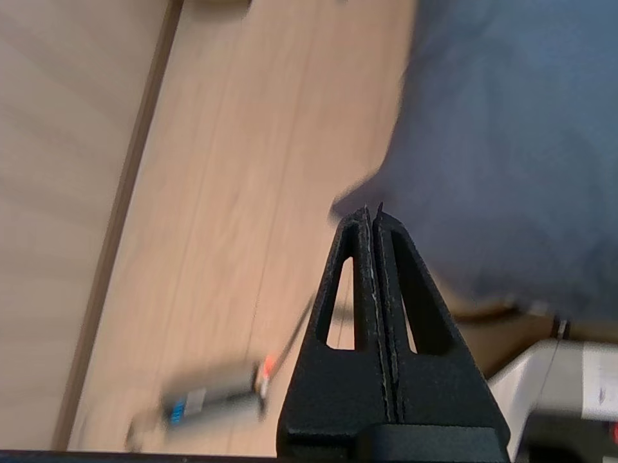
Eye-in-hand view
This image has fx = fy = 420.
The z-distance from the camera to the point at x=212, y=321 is 111.3 centimeters.
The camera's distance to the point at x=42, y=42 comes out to 88.7 centimeters.
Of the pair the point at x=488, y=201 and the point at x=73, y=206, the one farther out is the point at x=73, y=206.
